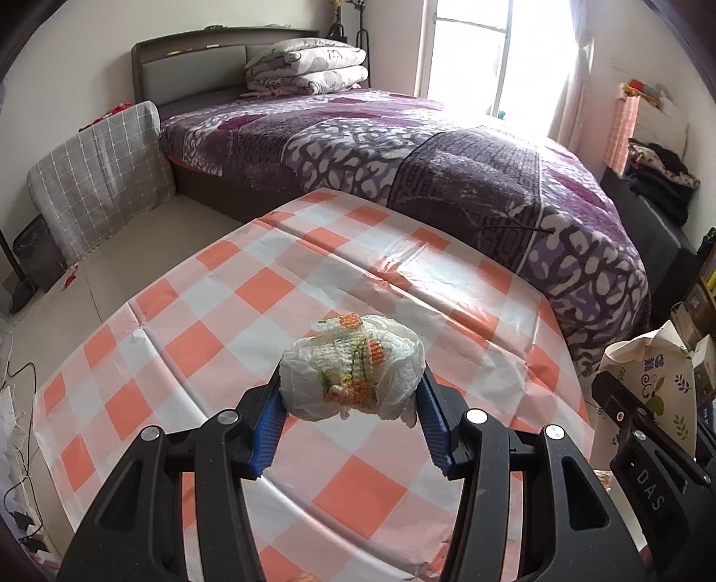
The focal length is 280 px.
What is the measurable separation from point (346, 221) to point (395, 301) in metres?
0.180

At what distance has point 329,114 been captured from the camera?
2.259ft

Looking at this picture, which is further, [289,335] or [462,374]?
[289,335]

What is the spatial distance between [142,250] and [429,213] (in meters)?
0.962

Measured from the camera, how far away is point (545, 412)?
8.66 inches

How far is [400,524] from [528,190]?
1.692ft

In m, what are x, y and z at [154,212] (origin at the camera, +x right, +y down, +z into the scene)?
(-0.895, -0.380, 0.966)

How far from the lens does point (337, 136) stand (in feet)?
1.731

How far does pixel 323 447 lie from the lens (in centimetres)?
20.7

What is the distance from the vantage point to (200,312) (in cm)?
29.3

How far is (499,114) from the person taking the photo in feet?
5.660

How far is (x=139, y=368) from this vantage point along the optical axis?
23.2 cm

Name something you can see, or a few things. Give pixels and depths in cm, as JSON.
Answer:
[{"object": "crumpled tissue wad", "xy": [352, 366], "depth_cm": 9.1}]

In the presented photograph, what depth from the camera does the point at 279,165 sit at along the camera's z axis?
0.584m

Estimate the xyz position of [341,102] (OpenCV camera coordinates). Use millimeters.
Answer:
(-48, -860, 1005)

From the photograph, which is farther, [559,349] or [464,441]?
[559,349]

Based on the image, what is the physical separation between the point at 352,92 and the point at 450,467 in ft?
6.152

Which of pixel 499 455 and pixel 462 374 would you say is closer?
pixel 499 455
